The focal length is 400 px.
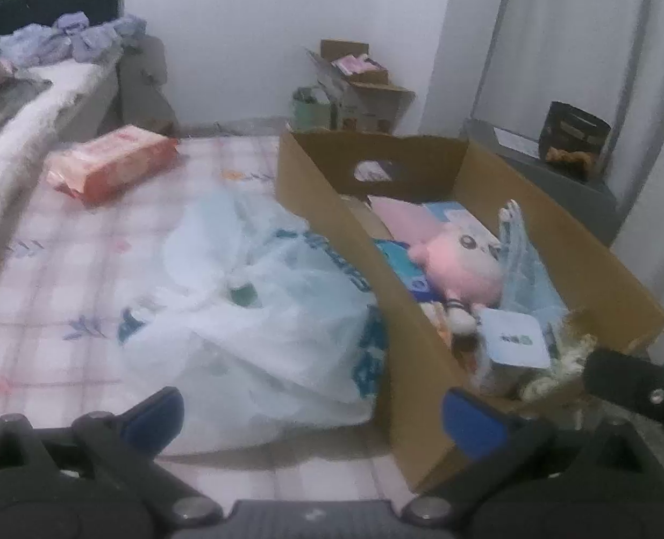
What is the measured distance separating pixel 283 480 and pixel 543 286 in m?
0.324

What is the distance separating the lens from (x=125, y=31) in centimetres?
133.6

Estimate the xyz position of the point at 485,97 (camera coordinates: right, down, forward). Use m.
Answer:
(0.691, -0.783, 1.597)

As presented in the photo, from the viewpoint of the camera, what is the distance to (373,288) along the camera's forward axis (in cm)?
27.5

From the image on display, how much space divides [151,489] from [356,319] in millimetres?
180

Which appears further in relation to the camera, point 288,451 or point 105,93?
point 105,93

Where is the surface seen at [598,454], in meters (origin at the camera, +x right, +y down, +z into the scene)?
(0.060, 0.039, 0.067)

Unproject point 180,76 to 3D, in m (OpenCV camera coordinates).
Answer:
(-0.737, -0.978, 1.734)

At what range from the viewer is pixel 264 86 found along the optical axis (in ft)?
6.208

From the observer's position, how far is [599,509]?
1.90 inches

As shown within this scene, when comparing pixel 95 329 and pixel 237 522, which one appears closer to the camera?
pixel 237 522

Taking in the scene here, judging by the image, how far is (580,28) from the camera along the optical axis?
1.066 metres

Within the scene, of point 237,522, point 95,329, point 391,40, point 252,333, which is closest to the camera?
point 237,522

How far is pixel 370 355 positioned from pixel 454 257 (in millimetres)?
168

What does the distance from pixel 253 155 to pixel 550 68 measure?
4.258ft

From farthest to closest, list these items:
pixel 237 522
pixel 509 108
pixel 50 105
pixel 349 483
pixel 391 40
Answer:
pixel 391 40 → pixel 509 108 → pixel 50 105 → pixel 349 483 → pixel 237 522

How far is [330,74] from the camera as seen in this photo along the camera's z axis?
5.792 feet

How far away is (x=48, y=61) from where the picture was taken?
44.30 inches

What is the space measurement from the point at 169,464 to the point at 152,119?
78.12 inches

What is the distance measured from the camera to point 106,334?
0.322 meters

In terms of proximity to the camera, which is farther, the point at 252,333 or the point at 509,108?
the point at 509,108

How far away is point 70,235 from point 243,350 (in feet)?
1.161

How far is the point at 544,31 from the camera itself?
1216mm
